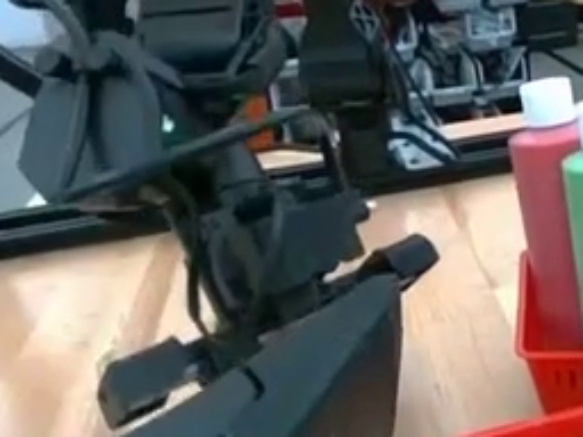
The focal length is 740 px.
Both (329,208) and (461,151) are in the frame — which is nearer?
(329,208)

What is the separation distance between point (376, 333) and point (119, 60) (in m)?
0.275

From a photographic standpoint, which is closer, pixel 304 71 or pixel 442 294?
pixel 442 294

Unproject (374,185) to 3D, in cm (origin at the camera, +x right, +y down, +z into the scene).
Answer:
(8.1, -3.2, 71.1)

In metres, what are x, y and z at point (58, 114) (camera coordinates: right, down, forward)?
(-0.095, -0.044, 0.339)

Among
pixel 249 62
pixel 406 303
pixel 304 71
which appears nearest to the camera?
pixel 249 62

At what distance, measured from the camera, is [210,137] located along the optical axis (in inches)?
13.69

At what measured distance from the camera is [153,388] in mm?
337

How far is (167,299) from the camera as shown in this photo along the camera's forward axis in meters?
0.598

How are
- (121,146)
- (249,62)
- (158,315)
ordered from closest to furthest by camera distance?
1. (121,146)
2. (249,62)
3. (158,315)

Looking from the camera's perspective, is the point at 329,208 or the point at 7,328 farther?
the point at 7,328

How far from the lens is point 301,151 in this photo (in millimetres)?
832

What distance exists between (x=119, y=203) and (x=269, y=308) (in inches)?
3.16

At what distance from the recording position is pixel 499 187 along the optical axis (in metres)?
0.671

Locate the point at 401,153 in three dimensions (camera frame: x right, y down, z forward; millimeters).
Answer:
(109, -64, 722)

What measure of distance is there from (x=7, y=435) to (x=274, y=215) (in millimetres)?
238

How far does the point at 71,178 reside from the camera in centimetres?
32.8

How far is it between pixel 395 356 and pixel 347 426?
0.021m

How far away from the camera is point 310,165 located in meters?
0.765

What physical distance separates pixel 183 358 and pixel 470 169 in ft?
1.404

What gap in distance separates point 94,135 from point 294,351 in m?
0.269

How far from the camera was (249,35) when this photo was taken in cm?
38.9

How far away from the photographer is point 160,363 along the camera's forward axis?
343 mm
